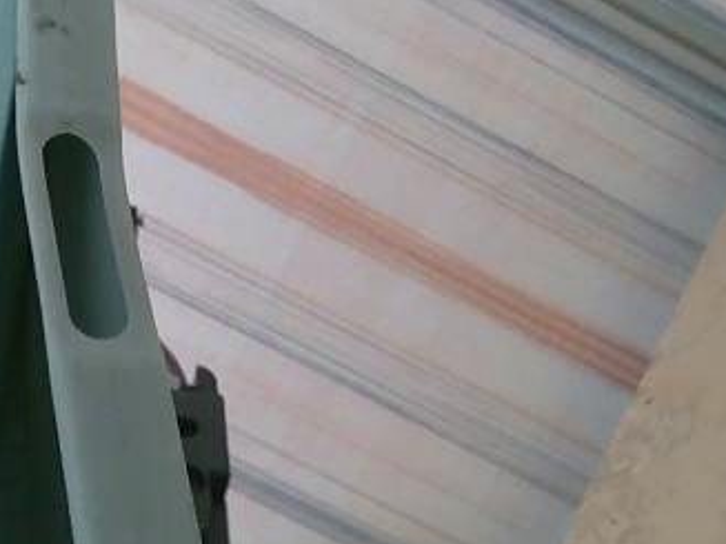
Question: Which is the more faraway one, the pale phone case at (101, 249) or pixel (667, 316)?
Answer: Pixel (667, 316).

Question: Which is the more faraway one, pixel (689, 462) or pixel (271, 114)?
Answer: Pixel (271, 114).

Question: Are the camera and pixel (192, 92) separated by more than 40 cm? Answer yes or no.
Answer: Yes.

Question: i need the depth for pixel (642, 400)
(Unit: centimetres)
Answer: 68.3 cm.

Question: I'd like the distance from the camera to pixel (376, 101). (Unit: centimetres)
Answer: 72.5 cm.

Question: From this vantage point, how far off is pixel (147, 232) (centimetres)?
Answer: 68.3 cm.

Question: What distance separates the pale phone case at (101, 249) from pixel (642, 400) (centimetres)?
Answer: 64.8 cm.

